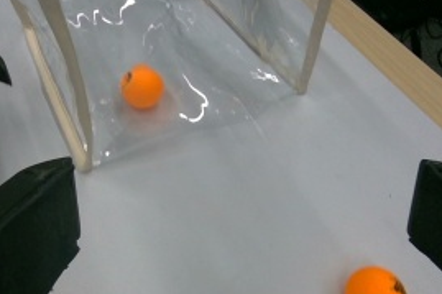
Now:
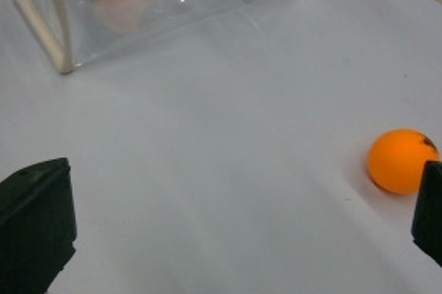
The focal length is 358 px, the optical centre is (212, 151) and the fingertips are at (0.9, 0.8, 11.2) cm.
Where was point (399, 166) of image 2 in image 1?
out of view
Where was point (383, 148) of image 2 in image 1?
[359, 285]
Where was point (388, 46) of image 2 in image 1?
[378, 162]
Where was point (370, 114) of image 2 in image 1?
[354, 235]
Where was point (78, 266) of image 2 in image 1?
out of view
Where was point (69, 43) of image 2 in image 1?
[90, 136]
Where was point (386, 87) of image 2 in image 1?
[372, 207]
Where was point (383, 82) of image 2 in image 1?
[369, 201]
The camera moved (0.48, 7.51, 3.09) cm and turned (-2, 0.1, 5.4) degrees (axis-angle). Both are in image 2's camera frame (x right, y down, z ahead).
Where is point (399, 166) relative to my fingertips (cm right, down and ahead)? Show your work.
In image 1: out of view, so can't triangulate
Depth by eye ~ 20.5 cm
Right of the camera = (x - centre x) * depth / focal length = (399 - 212) * 20.5 / 358 = 10.7 cm
Down from the camera = (y - centre y) * depth / focal length = (166 - 151) * 20.5 / 358 = 0.9 cm
From the fingertips = (right, down, depth) - fingertips = (10.7, 0.9, 20.5) - (0.9, 0.8, 11.2) = (9.8, 0.1, 9.3) cm
Between the fingers? no
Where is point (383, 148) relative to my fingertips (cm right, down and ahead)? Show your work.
In image 1: (359, 285)
Lens distortion: small
With the camera's turn undone = (359, 285) rotated by (2, -0.1, -5.4) degrees = (368, 257)
Disparity in y = 257 - 148 = 109 px
Pixels from centre = 257 - 151 = 106 px
Depth = (focal length * move down - pixels from centre * move ahead) / disparity = (358 * 7.51 - 106 * 3.09) / 109 = (2688.58 - 327.54) / 109 = 2361.04 / 109 = 21.7 cm
Right of the camera = (x - centre x) * depth / focal length = (383 - 212) * 21.7 / 358 = 10.4 cm
Down from the camera = (y - centre y) * depth / focal length = (148 - 151) * 21.7 / 358 = -0.2 cm
From the fingertips = (right, down, depth) - fingertips = (10.4, -0.2, 21.7) - (0.9, 0.8, 11.2) = (9.5, -1.0, 10.5) cm
Between the fingers? no
